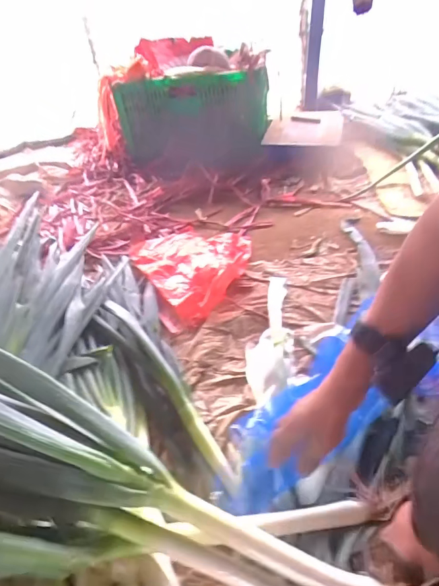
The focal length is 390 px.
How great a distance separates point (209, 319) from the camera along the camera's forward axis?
90.1 cm

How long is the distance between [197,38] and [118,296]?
155.6cm

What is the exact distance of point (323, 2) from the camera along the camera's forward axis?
117.9 centimetres

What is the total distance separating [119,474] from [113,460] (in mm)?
18

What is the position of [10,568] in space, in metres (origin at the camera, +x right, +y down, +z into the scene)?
(-0.214, 0.283, 0.402)

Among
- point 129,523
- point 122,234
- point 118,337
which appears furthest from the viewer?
point 122,234

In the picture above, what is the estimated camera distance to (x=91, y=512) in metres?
0.458

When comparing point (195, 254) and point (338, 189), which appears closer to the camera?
point (195, 254)

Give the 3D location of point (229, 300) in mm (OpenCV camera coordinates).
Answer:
(25, 17, 937)

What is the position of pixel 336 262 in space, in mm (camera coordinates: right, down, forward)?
(295, -77, 984)

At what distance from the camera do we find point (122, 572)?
0.468 meters

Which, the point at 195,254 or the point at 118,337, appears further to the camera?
the point at 195,254

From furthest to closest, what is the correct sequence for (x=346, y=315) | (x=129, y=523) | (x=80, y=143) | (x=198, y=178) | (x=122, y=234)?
(x=80, y=143)
(x=198, y=178)
(x=122, y=234)
(x=346, y=315)
(x=129, y=523)

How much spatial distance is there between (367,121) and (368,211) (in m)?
0.455

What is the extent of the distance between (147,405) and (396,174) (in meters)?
1.022

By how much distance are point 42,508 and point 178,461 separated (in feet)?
0.760

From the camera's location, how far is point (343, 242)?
1.040 m

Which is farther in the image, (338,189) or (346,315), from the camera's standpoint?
(338,189)

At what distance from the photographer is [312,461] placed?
435mm

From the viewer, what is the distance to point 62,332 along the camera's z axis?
29.29 inches

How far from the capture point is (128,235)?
1.177m

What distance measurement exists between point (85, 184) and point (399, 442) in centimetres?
135.8

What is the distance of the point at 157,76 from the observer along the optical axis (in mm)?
1354
